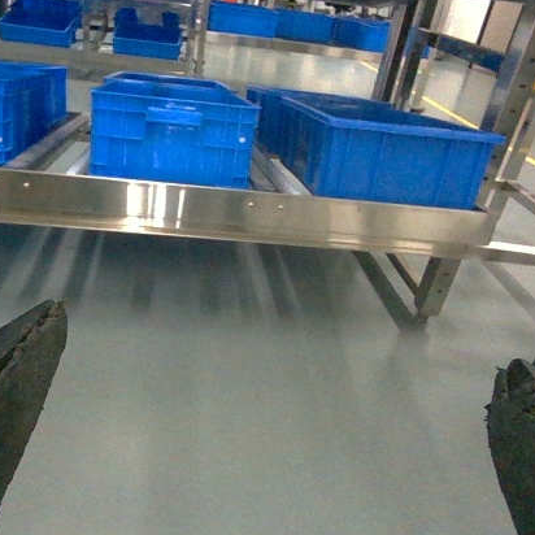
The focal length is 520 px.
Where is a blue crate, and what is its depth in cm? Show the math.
Location: (172, 129)
Edge pixels: (92, 122), (252, 137)
Apparent span = √((252 - 92)² + (137 - 122)²) = 161 px
Actual span ≈ 29.6 cm
Distance from the camera = focal length · actual span / apparent span = 520 · 29.6 / 161 = 95.6 cm
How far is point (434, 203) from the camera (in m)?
1.02
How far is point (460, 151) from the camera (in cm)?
100.6
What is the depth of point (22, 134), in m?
1.10
